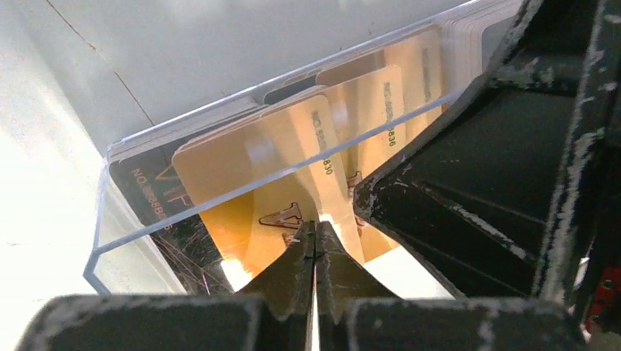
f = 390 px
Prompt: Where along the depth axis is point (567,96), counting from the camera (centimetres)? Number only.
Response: 7.9

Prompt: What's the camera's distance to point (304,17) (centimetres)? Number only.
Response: 14.1

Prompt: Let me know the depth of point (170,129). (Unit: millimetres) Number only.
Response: 136

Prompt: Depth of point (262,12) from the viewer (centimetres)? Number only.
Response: 13.5

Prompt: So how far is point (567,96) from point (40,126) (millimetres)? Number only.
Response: 148

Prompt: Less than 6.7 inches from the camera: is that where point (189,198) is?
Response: Yes.

